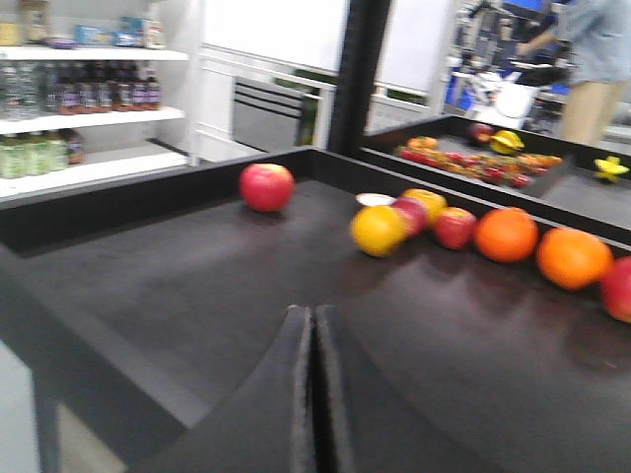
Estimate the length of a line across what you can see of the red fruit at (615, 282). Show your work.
Physical size ≈ 8.5 cm
Endpoints: (615, 260), (615, 318)
Size in pixels = 318 - 260 = 58 px
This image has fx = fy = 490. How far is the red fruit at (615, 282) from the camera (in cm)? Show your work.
Distance = focal length × physical size / size in pixels = 490 × 8.5 / 58 = 71.8 cm
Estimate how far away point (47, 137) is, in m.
2.35
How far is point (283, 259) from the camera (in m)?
0.75
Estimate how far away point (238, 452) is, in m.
0.06
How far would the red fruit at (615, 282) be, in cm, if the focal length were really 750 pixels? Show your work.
Distance = focal length × physical size / size in pixels = 750 × 8.5 / 58 = 109.9 cm
